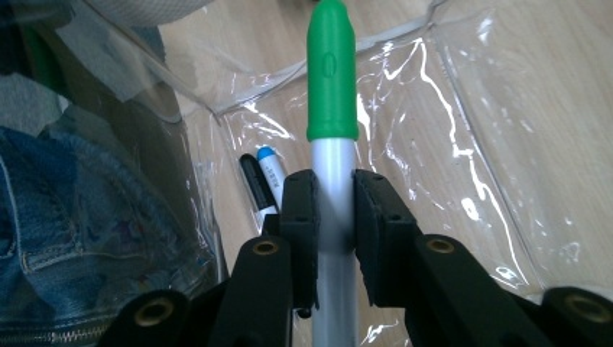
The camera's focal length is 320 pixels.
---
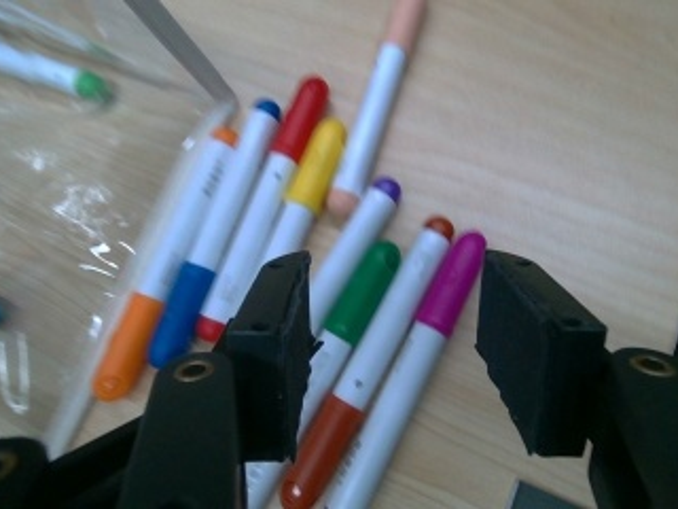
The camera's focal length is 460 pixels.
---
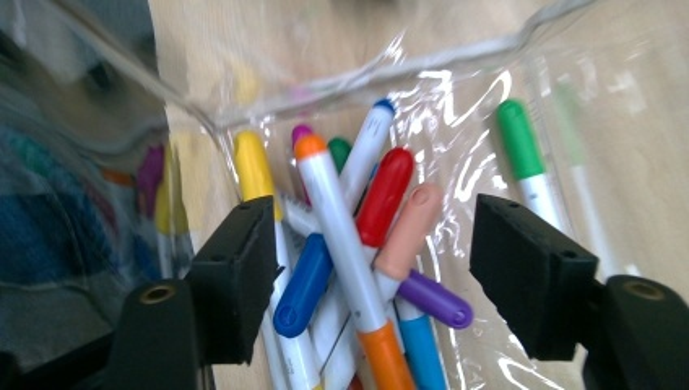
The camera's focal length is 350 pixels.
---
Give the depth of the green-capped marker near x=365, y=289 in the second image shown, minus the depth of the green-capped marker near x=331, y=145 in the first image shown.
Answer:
8.8 cm
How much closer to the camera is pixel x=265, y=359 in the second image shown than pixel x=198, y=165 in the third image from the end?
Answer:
19.4 cm
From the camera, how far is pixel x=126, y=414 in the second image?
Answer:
20.9 cm
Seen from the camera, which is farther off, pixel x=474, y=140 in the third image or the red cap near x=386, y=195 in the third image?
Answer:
pixel x=474, y=140 in the third image
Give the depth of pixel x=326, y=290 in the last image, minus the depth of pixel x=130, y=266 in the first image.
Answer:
-7.6 cm
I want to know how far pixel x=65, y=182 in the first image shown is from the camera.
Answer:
25.6 cm
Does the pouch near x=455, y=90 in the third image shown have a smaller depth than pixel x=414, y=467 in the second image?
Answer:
no
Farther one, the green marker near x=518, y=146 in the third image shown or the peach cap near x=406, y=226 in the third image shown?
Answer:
the green marker
